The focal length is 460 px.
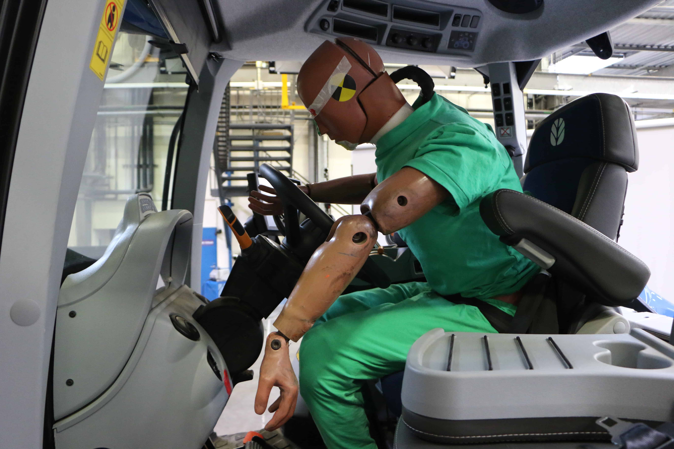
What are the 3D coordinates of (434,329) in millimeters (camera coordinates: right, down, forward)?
(197, 214, 933)

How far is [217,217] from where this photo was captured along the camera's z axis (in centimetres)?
912

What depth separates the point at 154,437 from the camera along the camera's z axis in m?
0.86

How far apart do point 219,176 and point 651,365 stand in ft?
25.6

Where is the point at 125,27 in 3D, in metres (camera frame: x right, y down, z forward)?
(-0.78, -0.73, 1.70)

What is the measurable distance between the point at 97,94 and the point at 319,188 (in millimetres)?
1012

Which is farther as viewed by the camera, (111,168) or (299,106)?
(299,106)

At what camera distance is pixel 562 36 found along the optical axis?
1.62 meters

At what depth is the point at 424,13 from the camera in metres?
1.64

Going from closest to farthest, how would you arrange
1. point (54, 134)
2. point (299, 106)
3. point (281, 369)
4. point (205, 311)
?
point (54, 134)
point (281, 369)
point (205, 311)
point (299, 106)

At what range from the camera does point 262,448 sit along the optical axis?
1.16m

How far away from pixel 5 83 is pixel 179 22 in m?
0.93

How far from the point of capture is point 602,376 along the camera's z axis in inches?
27.2

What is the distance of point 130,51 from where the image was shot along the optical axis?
1.99 m

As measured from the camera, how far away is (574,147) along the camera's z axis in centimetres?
127

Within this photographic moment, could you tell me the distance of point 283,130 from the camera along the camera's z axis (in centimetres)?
938

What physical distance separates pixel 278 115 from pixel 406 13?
330 inches

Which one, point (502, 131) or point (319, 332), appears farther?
point (502, 131)

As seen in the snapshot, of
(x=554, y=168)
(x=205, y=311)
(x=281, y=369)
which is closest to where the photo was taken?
(x=281, y=369)

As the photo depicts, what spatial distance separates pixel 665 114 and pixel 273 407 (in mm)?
12090

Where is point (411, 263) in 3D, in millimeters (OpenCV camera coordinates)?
(366, 191, 2273)

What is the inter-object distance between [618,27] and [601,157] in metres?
6.58

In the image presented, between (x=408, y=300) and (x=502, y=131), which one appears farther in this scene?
(x=502, y=131)
